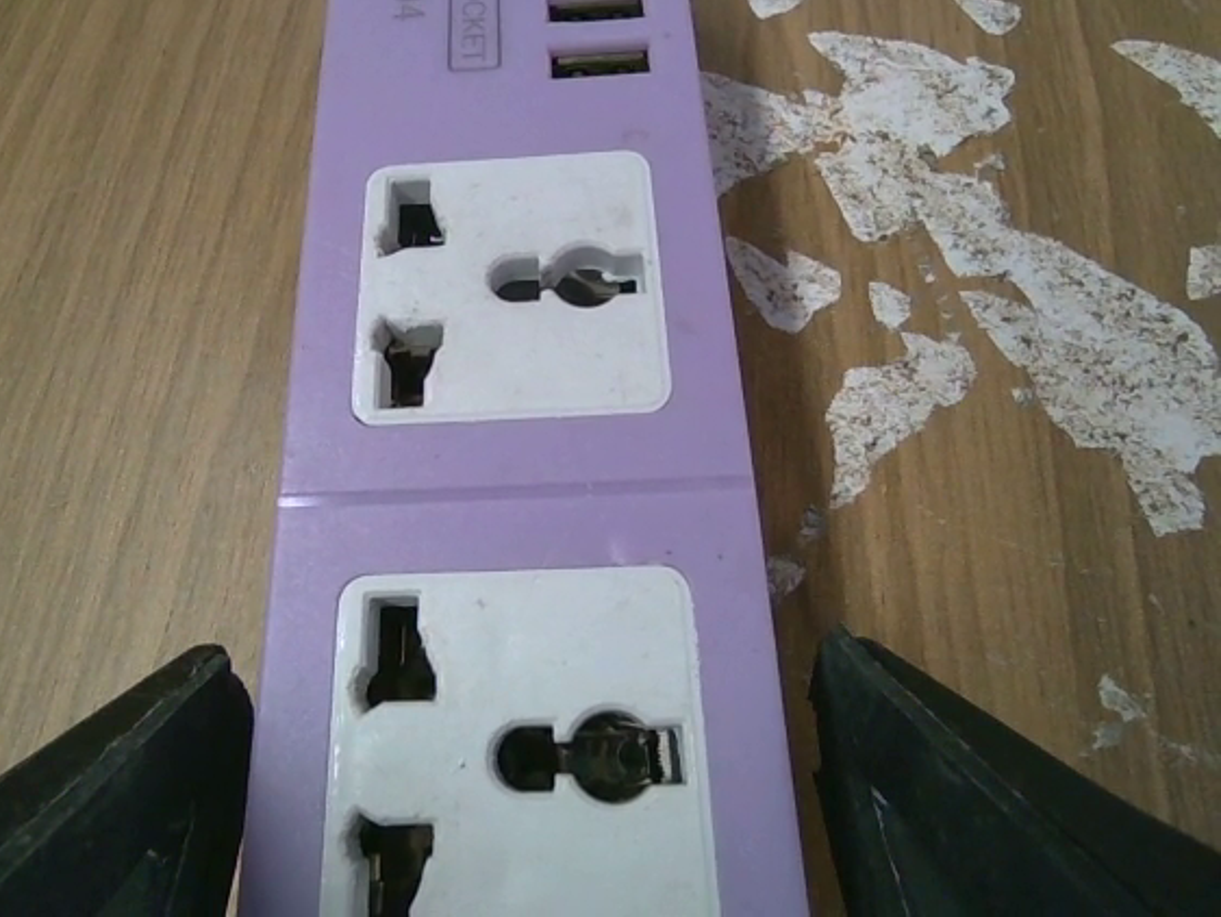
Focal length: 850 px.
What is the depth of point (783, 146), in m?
0.137
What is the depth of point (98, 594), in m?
0.115
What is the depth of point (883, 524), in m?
0.112
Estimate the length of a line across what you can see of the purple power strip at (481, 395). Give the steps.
True size ≈ 4.8 cm
Opposite edges: (292, 395), (741, 395)
Size in the image = 741 - 292 = 449 px
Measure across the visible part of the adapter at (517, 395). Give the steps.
True size ≈ 4.8 cm
Opposite edges: (290, 395), (741, 395)
Size in the image = 741 - 290 = 451 px
